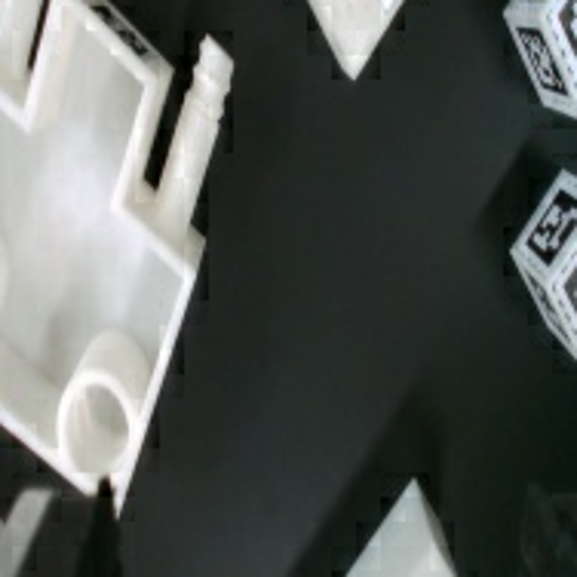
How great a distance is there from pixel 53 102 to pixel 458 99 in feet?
0.550

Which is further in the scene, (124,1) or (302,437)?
(302,437)

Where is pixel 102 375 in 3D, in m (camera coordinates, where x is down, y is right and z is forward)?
(0.020, -0.074, 0.194)

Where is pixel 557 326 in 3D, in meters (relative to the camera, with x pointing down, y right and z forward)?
(0.009, 0.117, 0.213)

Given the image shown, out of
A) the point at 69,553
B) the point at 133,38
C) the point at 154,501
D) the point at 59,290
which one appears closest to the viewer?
the point at 69,553

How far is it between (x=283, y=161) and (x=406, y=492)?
0.111m

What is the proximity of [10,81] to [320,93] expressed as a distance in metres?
0.120

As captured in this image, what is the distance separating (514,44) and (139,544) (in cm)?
21.7

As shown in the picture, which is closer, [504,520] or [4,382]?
[4,382]

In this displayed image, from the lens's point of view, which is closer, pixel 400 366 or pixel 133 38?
pixel 133 38

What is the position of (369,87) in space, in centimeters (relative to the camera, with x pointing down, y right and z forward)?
(-4.9, 3.5, 20.8)

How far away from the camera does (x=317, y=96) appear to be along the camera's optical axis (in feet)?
0.680

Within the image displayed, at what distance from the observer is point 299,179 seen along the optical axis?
0.213 m

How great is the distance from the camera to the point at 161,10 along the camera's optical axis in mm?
198

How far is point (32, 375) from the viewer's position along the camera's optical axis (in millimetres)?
215

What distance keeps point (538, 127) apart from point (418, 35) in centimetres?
5.9

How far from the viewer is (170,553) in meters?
0.244

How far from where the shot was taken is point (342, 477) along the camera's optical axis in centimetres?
24.1

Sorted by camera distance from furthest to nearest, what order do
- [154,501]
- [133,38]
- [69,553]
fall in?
[154,501], [133,38], [69,553]

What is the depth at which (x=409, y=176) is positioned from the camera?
215mm

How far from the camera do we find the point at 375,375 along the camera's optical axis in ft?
0.761

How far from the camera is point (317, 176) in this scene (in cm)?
21.4

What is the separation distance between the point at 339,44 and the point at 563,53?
0.083m
